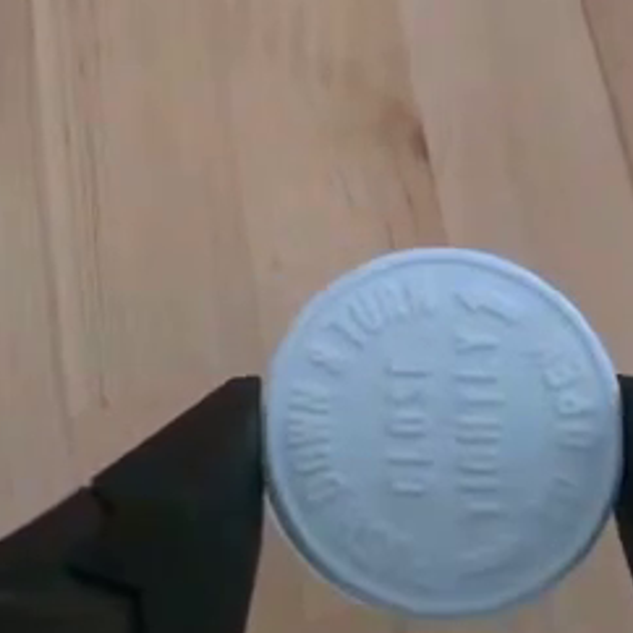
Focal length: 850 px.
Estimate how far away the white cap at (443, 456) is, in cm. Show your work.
Physical size: about 4.2 cm
Endpoints: (443, 249), (443, 615)
Size in the image = 615 - 249 = 366 px
Depth = focal length * physical size / size in the image = 850 * 4.2 / 366 = 9.8 cm
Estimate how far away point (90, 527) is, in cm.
6.6
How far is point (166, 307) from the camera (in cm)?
19.9
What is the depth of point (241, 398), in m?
0.097
